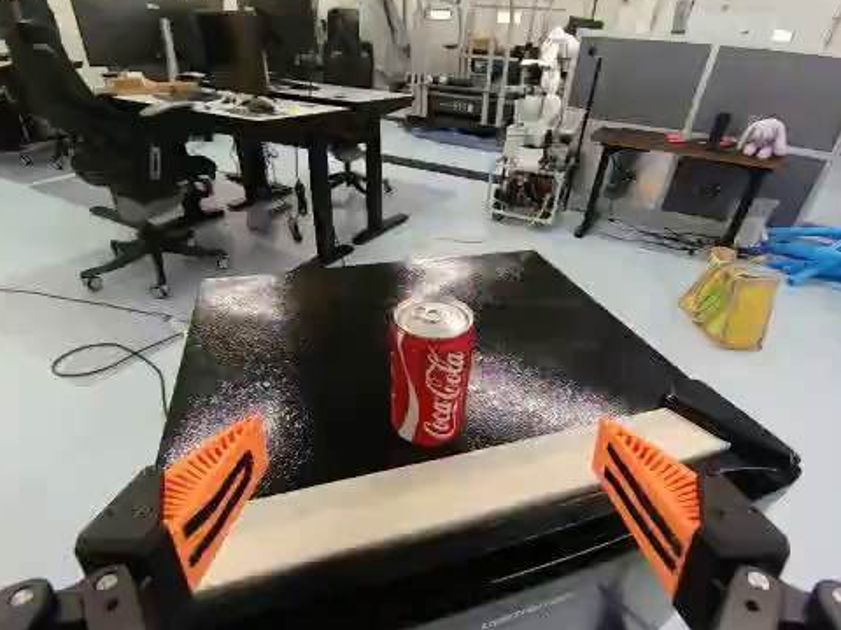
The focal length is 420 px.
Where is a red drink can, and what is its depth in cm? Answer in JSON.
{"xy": [431, 373], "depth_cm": 28.0}
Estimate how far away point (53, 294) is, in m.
1.891
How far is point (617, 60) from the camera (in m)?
2.871
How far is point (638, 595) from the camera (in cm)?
35.8
